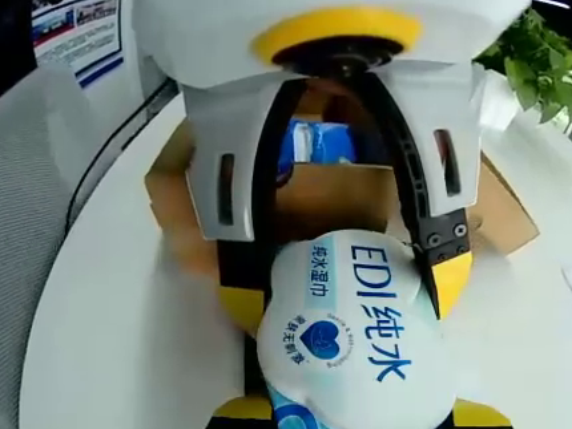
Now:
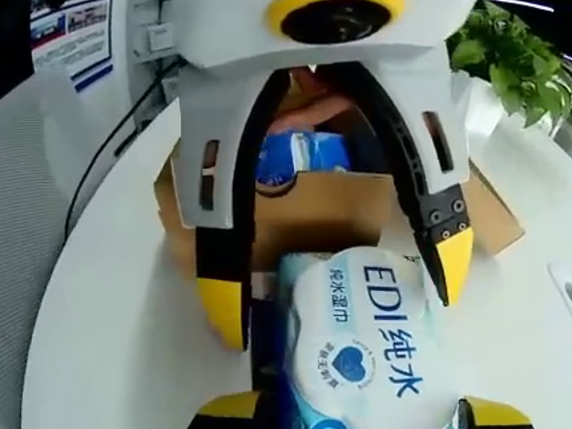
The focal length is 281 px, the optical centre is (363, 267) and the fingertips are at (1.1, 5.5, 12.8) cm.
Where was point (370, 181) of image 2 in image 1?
[374, 173]
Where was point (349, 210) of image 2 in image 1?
[349, 201]
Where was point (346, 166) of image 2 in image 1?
[351, 158]
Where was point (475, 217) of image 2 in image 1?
[487, 215]
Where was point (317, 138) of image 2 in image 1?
[321, 129]
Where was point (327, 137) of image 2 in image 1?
[333, 127]
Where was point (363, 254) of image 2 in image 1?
[354, 235]
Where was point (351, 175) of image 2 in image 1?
[355, 167]
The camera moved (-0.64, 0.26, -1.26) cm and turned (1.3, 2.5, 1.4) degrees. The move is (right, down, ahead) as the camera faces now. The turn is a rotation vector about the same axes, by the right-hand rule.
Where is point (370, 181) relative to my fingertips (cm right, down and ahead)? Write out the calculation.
In image 1: (374, 173)
Lens distortion: small
Without the rotation = (374, 173) rotated by (-1.3, -2.5, -1.4) degrees = (359, 180)
Disparity in x = 359 - 370 = -11 px
Pixels from centre = 359 - 363 = -4 px
Depth = (focal length · move right - pixels from centre · move ahead) / disparity = (281 · (-0.64) - (-4) · (-1.26)) / (-11) = (-179.84 - 5.04) / (-11) = -184.88 / (-11) = 16.8 cm
Right of the camera ≈ 0.4 cm
Down from the camera ≈ -5.4 cm
Offset = (right, down, depth) - fingertips = (0.4, -5.4, 16.8) - (1.1, 5.5, 12.8) = (-0.7, -10.9, 4.0) cm
Between the fingers? no
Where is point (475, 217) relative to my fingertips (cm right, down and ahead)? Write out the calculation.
In image 1: (487, 215)
Lens distortion: small
Without the rotation = (487, 215) rotated by (-1.3, -2.5, -1.4) degrees = (471, 220)
Disparity in x = 471 - 475 = -4 px, too small to triangulate
Depth by eye ≈ 20.9 cm
Right of the camera ≈ 8.9 cm
Down from the camera ≈ -4.1 cm
Offset = (right, down, depth) - fingertips = (8.9, -4.1, 20.9) - (1.1, 5.5, 12.8) = (7.8, -9.6, 8.1) cm
Between the fingers? no
